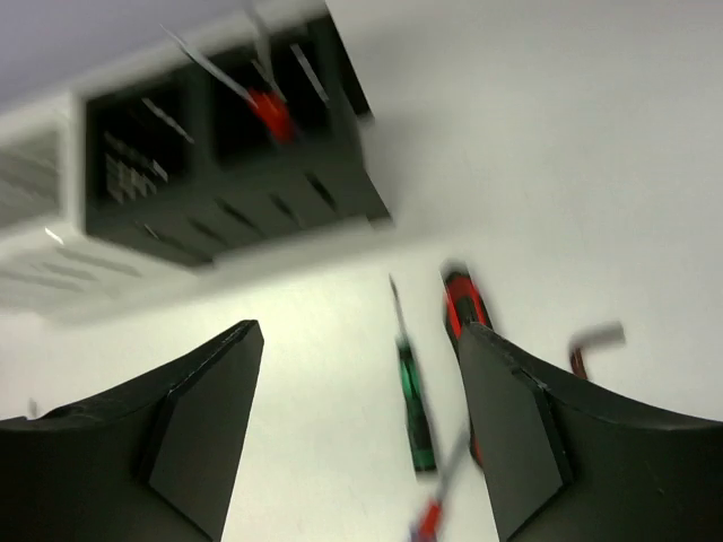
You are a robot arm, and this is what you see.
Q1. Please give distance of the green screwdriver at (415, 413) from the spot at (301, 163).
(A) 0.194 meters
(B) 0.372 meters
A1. (A)

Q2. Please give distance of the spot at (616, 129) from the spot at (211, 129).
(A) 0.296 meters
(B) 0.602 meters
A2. (A)

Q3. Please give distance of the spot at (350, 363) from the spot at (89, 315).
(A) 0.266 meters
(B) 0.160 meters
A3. (A)

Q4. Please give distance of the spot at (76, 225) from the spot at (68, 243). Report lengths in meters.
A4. 0.017 meters.

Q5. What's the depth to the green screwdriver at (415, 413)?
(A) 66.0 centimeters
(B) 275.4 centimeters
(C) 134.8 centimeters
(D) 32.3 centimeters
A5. (D)

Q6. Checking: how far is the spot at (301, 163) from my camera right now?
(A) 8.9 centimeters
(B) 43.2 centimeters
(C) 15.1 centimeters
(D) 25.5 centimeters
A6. (D)

